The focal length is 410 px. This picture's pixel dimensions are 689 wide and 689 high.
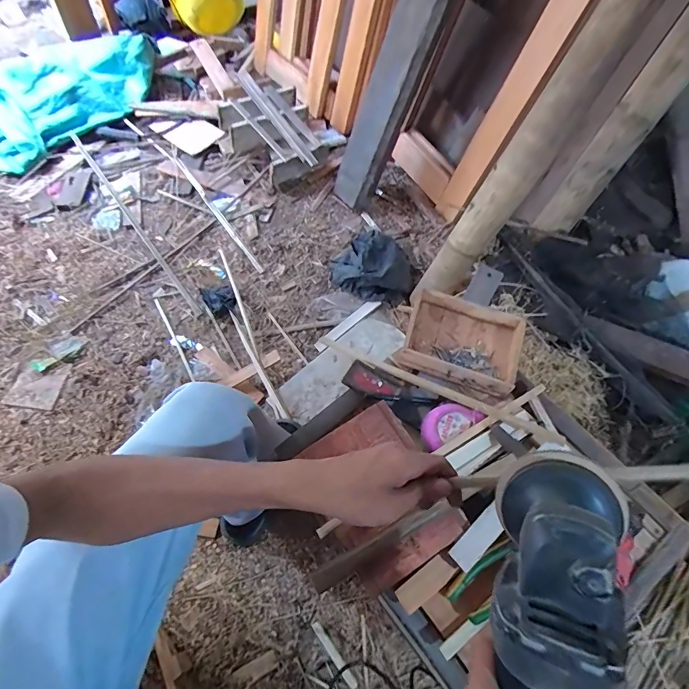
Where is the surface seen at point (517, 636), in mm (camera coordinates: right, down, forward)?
(102, 173, 241)

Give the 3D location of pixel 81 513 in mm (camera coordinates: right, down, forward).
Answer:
(-218, 140, 328)

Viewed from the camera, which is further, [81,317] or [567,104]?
[81,317]

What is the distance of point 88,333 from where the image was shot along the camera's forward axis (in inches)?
36.26

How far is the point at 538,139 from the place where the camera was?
78.6 cm

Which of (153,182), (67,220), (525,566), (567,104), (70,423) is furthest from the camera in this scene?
(153,182)

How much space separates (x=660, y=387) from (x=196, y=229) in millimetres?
1172

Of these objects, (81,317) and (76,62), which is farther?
(76,62)

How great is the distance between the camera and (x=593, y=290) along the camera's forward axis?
924 mm

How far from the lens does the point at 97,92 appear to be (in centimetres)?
124.6

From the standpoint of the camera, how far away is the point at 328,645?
2.368 feet

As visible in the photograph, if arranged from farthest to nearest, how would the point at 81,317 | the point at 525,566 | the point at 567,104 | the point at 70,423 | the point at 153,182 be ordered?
the point at 153,182, the point at 81,317, the point at 70,423, the point at 567,104, the point at 525,566

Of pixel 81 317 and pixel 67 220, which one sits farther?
pixel 67 220

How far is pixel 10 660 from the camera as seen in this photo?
1.080ft

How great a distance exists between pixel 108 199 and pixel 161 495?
3.467 feet

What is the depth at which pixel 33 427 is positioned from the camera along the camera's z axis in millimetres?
811

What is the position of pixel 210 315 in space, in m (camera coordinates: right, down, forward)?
(-0.331, -0.071, 0.999)

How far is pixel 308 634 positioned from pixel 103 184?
1.225 metres

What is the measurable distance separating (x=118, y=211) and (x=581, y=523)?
121.9 cm

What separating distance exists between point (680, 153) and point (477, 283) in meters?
0.702

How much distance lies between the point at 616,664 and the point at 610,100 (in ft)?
3.509

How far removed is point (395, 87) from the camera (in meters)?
1.036

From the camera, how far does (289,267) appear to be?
1097 millimetres
